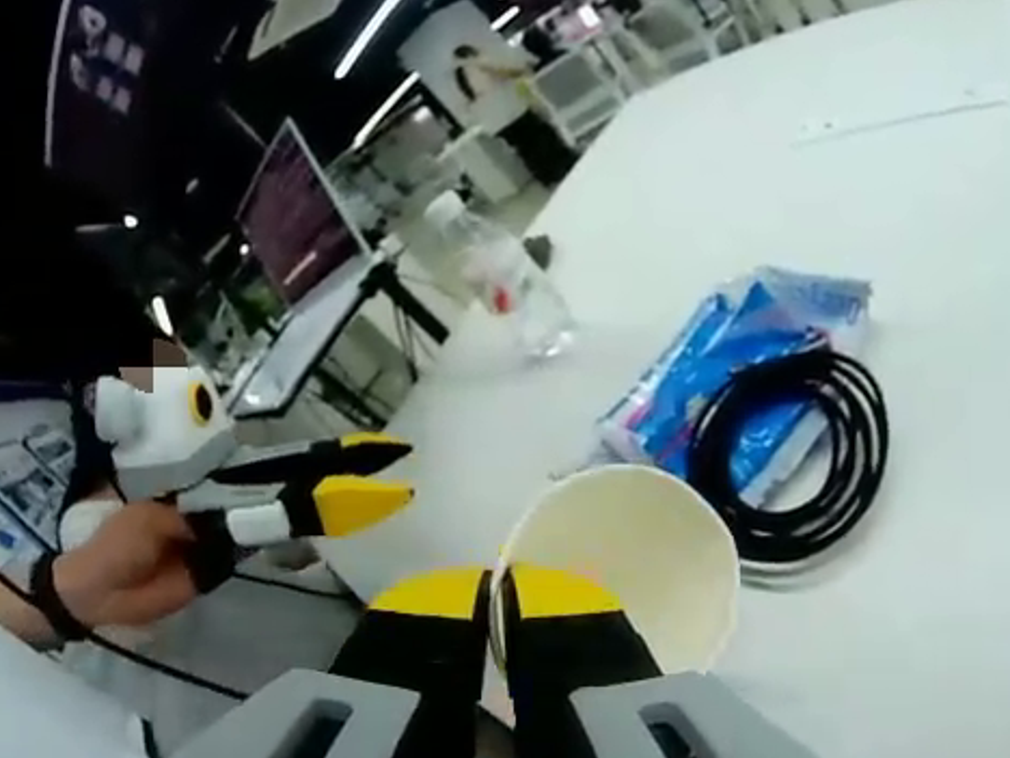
What's the span of the bottle along its longest direction? Give it in inches. Digits only. Answer: 7.2
Tell me the width of the bottle in the real world. Give it in inches. Digits only. Answer: 2.3
Between the bottle and the white paper cup, which is nearer the lens? Answer: white paper cup
